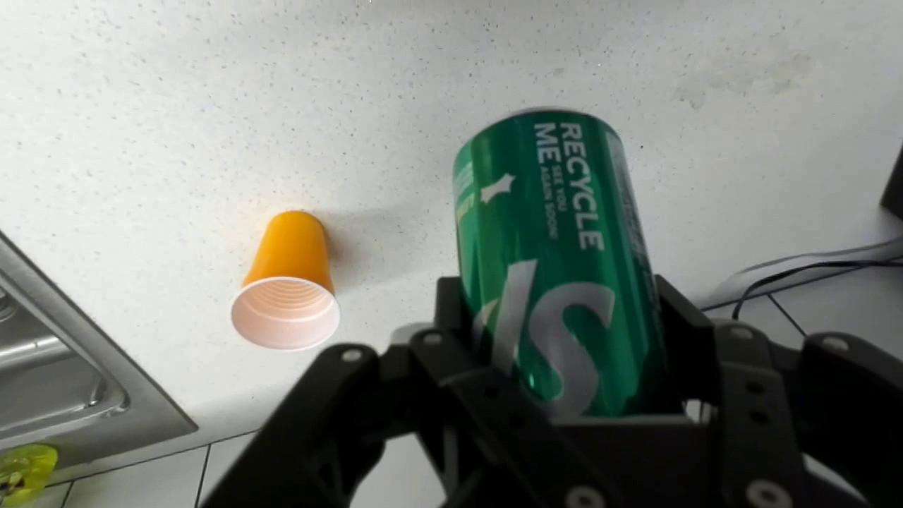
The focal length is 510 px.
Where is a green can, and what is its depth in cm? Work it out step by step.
Position in the image: (558, 212)
Endpoints: (464, 292), (646, 252)
Size in pixels = sqrt((646 - 464)**2 + (292 - 252)**2) = 186 px
Real size ~ 5.1 cm
Distance = focal length * real size / size in pixels = 510 * 5.1 / 186 = 14.0 cm
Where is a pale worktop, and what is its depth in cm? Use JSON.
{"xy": [394, 141], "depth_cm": 48.4}
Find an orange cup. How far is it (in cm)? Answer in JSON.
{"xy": [291, 243], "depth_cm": 46.2}
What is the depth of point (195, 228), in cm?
50.8
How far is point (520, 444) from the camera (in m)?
0.081
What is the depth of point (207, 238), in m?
0.517
